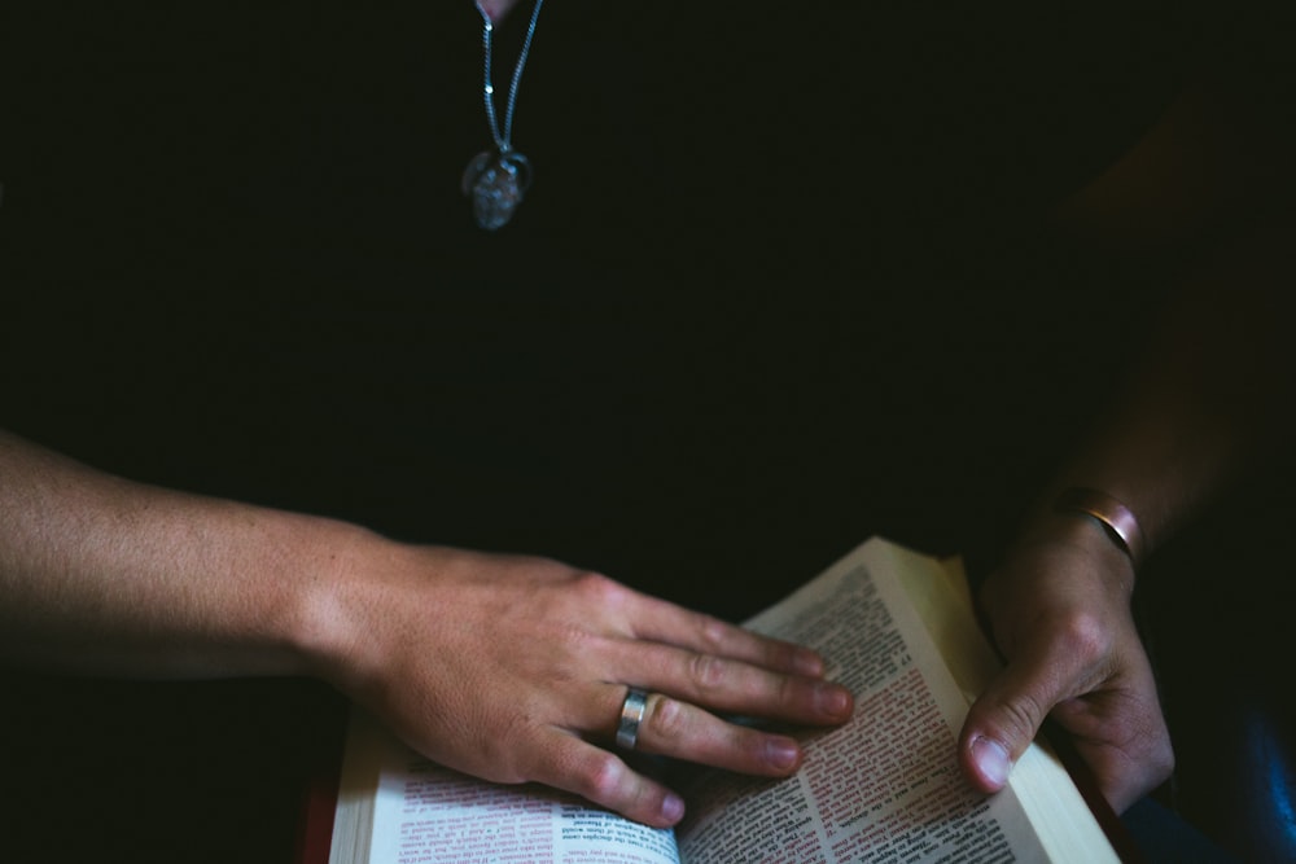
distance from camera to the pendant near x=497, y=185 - 41 cm
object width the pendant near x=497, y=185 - 2 cm
